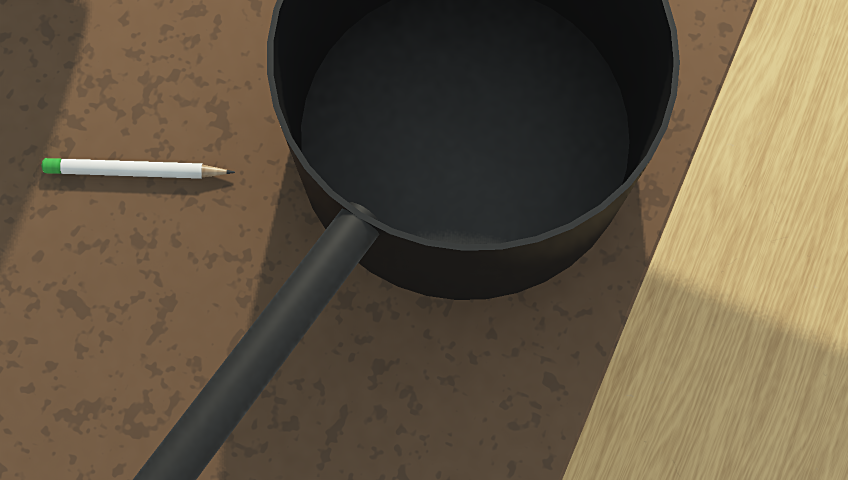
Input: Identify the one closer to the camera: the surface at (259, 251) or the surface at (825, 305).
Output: The surface at (259, 251)
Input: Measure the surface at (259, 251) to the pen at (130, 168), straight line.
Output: 8.7 cm
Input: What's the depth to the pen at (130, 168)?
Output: 68.3 cm
